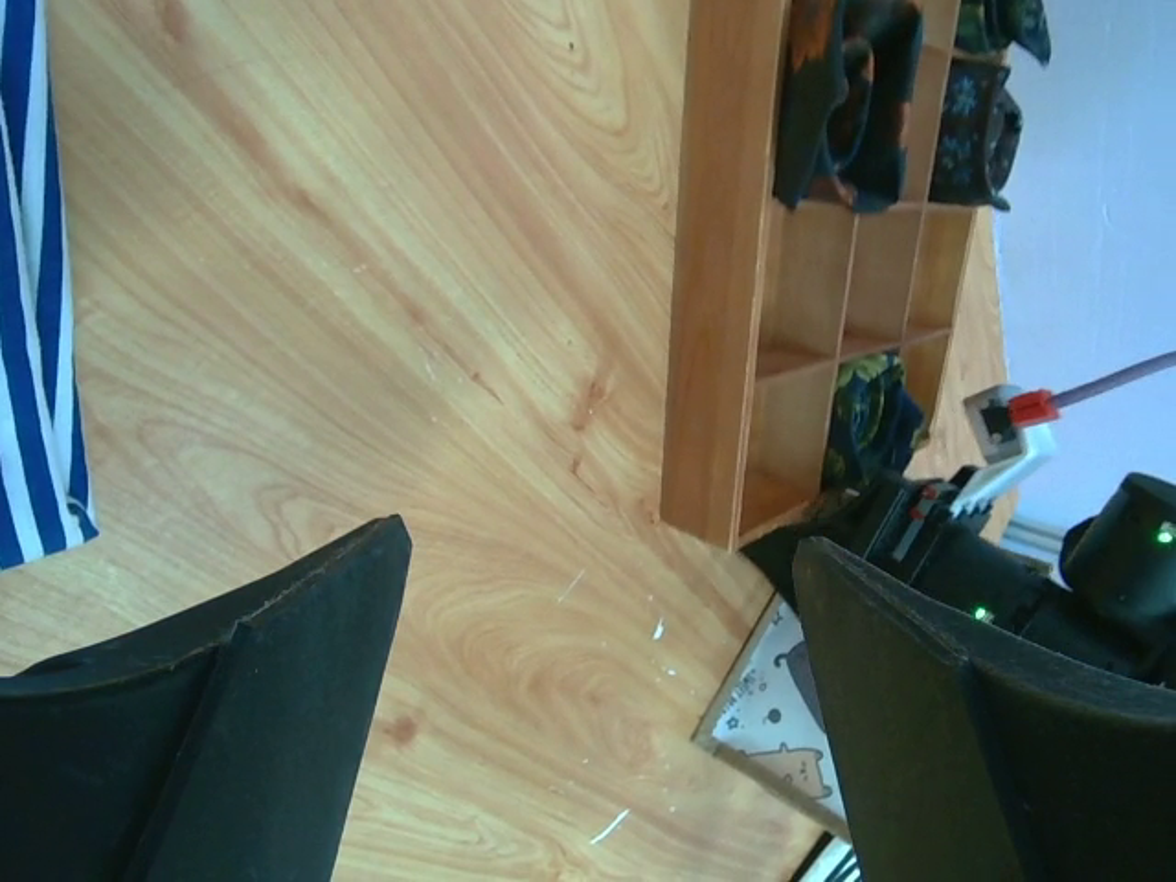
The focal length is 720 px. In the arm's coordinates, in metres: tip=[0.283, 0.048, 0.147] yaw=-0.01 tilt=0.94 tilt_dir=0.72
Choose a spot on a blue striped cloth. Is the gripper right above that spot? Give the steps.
Blue striped cloth: at (46, 506)
Where the gripper would land: (310, 408)
Offset right in the picture ≈ -0.078 m
Offset up in the picture ≈ -0.010 m
Picture right, in the arm's axes = (cos(yaw), sin(yaw)) = (cos(-0.01), sin(-0.01)) = (1.000, -0.010)
Picture up, in the arm's axes = (-sin(yaw), cos(yaw)) = (0.010, 1.000)
Move = offset right × picture right + offset up × picture up = -0.078 × (1.000, -0.010) + (-0.010) × (0.010, 1.000) = (-0.078, -0.009) m
Goal = tip + move = (0.283, 0.048) + (-0.078, -0.009) = (0.205, 0.039) m
Distance to move = √((-0.078)² + (-0.009)²) = 0.079 m
Lined up (within 0.02 m)? 0.079 ≥ 0.02, so no
